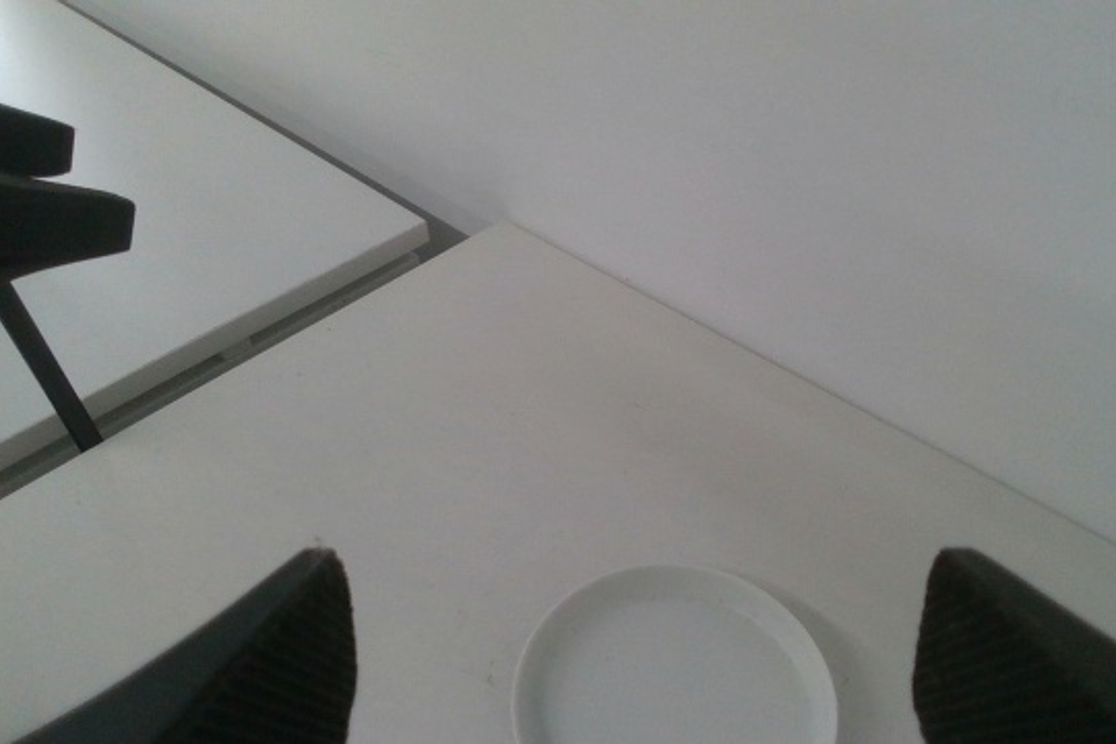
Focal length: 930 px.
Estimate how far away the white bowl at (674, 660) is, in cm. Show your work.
Real span ~ 17.9 cm
Edges: (523, 655), (821, 655)
Span in the image = 821 - 523 = 298 px
Distance from the camera = focal length * real span / span in the image = 930 * 17.9 / 298 = 55.9 cm
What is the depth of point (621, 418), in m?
0.733
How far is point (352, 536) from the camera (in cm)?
65.4
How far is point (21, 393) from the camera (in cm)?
76.7
